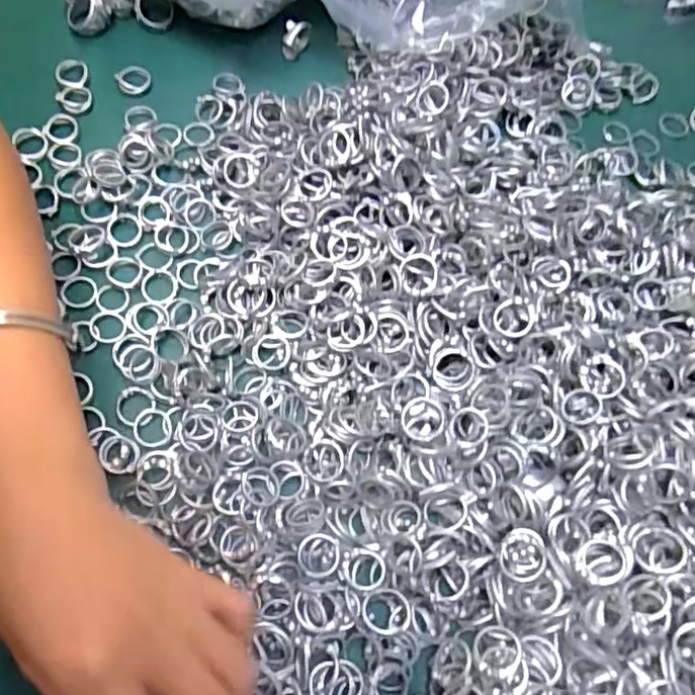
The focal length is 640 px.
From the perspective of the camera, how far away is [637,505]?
1.040ft

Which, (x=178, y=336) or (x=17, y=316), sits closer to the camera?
(x=17, y=316)

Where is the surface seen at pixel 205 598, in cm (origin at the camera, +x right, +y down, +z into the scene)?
(-5.5, 9.7, 23.6)

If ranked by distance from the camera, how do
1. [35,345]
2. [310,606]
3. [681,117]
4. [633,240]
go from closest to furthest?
[35,345]
[310,606]
[633,240]
[681,117]

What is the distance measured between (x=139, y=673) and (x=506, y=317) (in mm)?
251

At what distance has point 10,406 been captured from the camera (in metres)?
0.247

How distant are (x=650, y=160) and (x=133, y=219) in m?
0.337

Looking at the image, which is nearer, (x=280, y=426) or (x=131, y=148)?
(x=280, y=426)

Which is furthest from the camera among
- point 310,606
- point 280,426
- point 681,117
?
point 681,117

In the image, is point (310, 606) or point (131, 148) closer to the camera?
point (310, 606)

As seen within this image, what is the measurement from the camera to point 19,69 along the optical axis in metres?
0.838

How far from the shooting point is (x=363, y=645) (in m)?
0.288

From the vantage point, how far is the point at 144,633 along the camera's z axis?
0.208 meters

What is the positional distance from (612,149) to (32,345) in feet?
1.239

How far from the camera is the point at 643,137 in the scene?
469mm

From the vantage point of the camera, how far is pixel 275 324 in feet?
1.161

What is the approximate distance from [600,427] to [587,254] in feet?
0.334

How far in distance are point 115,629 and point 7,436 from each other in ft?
0.297

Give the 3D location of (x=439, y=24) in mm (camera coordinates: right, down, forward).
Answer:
(55, -204, 438)

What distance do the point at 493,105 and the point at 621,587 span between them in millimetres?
300

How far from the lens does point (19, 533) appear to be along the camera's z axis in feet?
0.724

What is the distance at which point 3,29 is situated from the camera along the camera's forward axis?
2.623 ft

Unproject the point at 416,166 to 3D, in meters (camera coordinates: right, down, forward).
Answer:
(0.037, -0.103, 0.388)
